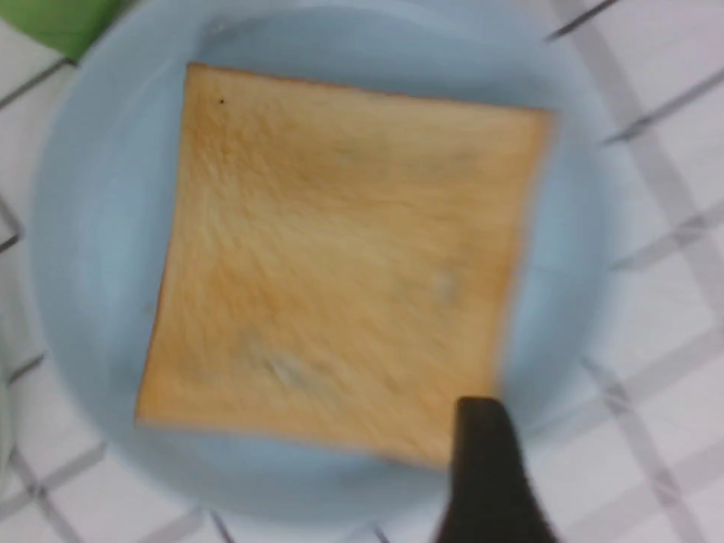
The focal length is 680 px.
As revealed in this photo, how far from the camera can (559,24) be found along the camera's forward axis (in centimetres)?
23.7

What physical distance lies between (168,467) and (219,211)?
0.319 feet

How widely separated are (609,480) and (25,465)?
0.216m

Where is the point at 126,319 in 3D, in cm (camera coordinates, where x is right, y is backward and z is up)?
(-8.3, -23.9, -1.7)

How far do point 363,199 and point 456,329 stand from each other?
4.8 centimetres

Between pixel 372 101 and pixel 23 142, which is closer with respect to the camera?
pixel 372 101

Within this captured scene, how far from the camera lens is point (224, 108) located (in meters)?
0.199

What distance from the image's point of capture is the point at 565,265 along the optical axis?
0.236 meters

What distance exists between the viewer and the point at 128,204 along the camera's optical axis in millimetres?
235

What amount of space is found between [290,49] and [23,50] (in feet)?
0.301

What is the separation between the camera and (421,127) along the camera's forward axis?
195mm

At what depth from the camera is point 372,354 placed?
0.669 ft

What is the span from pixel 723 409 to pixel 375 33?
0.184m

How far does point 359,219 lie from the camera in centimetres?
19.7

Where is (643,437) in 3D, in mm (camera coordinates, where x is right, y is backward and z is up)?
(104, -252, -61)

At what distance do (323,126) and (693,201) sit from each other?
0.454ft

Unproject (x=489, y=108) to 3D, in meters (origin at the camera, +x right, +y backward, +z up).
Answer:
(0.037, -0.199, 0.047)

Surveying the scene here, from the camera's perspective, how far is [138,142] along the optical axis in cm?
23.1

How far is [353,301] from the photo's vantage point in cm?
20.1

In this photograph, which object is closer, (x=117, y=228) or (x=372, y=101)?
(x=372, y=101)
